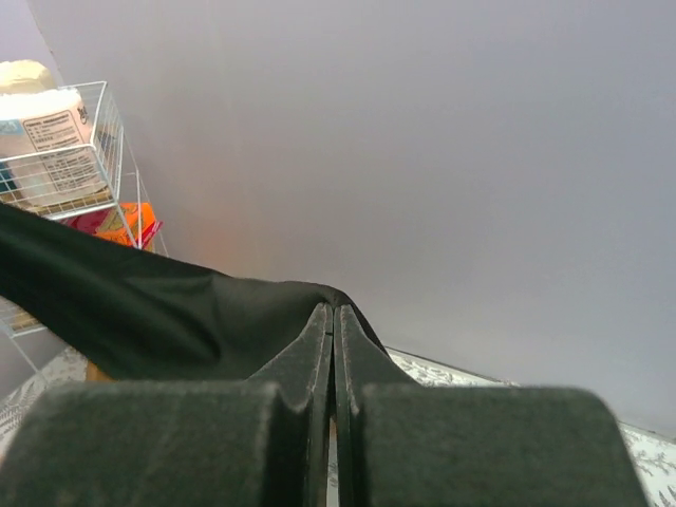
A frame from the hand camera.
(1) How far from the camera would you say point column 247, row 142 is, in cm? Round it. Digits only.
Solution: 70
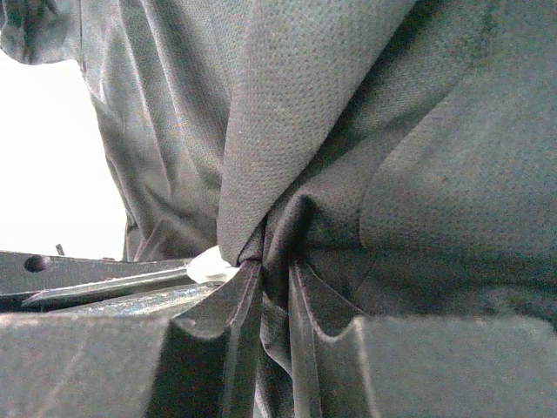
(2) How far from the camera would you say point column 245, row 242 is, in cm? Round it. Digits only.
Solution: 13
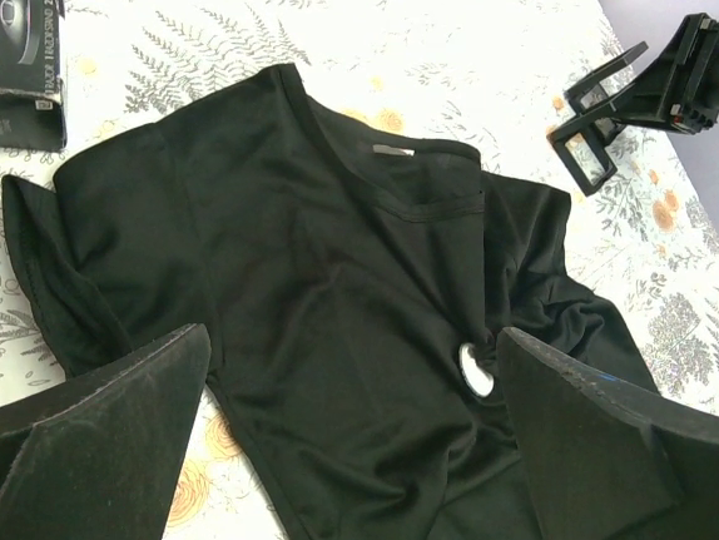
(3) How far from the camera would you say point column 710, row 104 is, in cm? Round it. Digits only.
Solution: 49
